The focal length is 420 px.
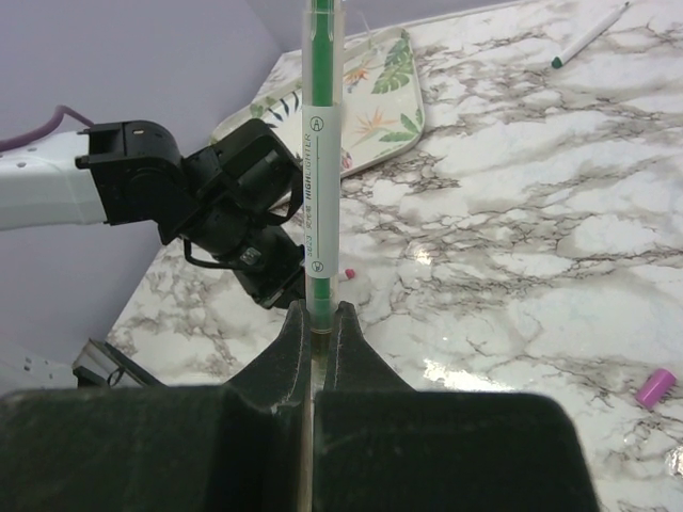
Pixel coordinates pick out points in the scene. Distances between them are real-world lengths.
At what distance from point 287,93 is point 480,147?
45.0 cm

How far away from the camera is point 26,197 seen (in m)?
0.299

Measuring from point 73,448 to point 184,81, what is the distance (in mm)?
912

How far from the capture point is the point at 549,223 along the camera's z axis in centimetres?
42.6

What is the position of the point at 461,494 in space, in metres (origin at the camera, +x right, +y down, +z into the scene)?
(0.008, 0.017, 0.029)

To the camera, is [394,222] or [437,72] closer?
[394,222]

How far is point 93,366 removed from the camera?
72.7 centimetres

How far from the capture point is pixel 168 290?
0.720 metres

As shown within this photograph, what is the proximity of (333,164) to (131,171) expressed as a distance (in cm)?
26.1

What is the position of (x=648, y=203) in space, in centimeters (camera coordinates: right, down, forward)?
(28.2, -5.1, 38.5)

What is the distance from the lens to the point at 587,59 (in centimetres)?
50.1

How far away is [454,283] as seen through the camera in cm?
44.8

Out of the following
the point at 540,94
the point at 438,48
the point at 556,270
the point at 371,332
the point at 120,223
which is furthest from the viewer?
the point at 438,48

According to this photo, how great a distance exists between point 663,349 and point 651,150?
202 mm

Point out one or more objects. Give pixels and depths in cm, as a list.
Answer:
- pink cap (654, 387): 31.1 cm

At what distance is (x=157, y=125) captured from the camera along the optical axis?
354 millimetres

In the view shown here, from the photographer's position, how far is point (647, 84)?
44.4 centimetres

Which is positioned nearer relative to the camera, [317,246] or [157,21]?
[317,246]
